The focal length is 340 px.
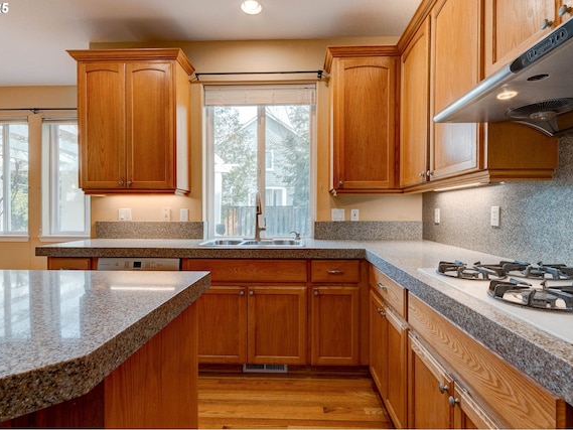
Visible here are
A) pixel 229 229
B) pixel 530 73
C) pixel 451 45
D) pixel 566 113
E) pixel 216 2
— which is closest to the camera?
pixel 530 73

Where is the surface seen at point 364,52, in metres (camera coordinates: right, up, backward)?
(0.56, 1.17, -2.44)

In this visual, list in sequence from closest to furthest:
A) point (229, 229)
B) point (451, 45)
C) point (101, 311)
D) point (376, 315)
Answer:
point (101, 311) → point (451, 45) → point (376, 315) → point (229, 229)

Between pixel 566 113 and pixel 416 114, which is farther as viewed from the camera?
pixel 416 114

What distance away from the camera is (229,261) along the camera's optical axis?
7.35 ft

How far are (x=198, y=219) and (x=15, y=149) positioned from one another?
275cm

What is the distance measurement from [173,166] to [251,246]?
2.82ft

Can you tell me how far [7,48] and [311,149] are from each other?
2.80m

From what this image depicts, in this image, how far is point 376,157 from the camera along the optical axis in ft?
8.05

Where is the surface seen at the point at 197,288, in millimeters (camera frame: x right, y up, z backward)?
(-260, -215, -989)

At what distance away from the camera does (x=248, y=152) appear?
2942 millimetres

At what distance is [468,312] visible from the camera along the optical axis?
0.87 meters

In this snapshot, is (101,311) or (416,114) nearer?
(101,311)

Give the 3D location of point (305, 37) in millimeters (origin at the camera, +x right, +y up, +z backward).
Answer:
(156, 1451, -2770)

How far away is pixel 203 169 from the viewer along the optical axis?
9.41 ft

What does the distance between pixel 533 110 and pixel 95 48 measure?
3181 millimetres

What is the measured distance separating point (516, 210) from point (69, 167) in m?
4.28

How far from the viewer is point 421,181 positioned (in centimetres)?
203

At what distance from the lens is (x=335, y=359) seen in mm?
2214

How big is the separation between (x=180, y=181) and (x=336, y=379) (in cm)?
182

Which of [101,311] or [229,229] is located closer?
[101,311]

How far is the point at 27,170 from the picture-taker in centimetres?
388

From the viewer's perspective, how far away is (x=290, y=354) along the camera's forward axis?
2231 mm
